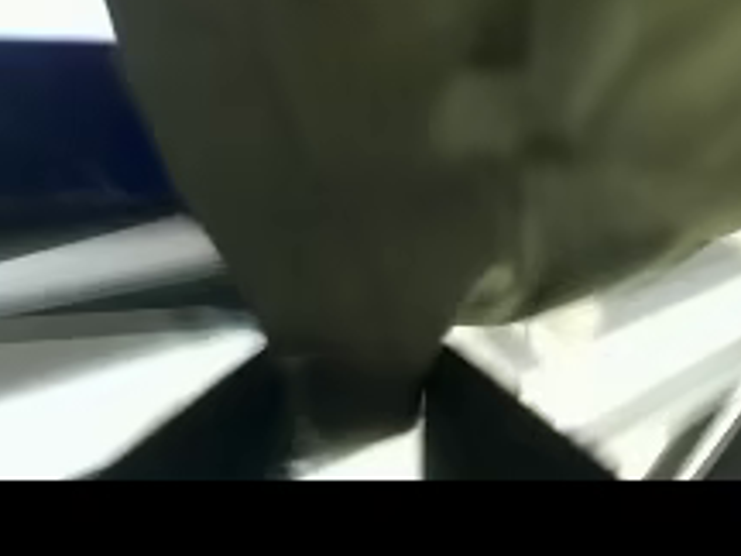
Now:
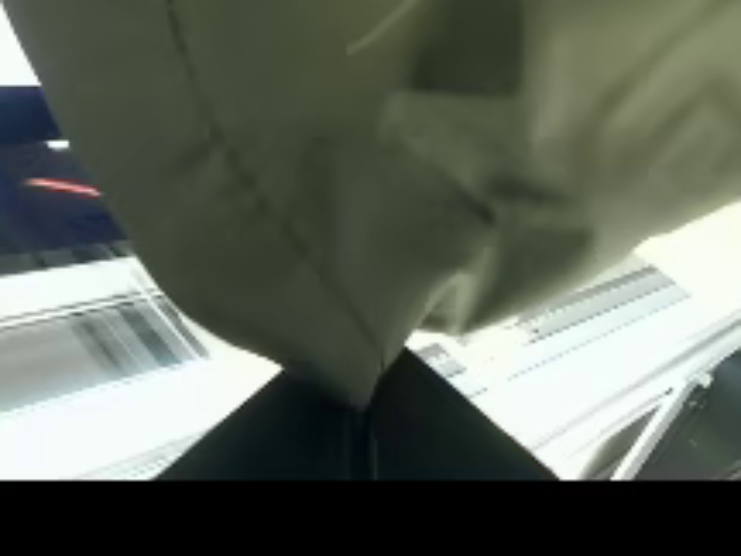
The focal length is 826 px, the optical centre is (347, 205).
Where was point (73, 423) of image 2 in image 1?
[152, 385]
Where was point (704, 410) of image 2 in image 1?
out of view
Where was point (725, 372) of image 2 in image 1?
out of view
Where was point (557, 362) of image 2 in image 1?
[635, 336]
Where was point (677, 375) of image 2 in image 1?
out of view
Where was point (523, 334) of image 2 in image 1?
[600, 307]
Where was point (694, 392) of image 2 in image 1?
out of view
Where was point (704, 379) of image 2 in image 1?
out of view
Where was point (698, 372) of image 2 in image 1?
out of view
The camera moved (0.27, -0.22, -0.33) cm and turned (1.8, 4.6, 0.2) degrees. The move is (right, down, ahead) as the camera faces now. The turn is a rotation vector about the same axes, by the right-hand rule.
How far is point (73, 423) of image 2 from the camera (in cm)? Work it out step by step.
Same point in image 1: (152, 385)
Lens distortion: small
Corrected for the turn = (152, 385) rotated by (-1.8, -4.6, -0.2) degrees = (79, 418)
Disparity in x = 79 − 73 = 6 px, too small to triangulate
Estimated depth ≈ 18.8 cm
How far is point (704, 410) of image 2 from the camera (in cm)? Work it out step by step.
Same point in image 1: out of view, so can't triangulate
Estimated depth ≈ 47.4 cm
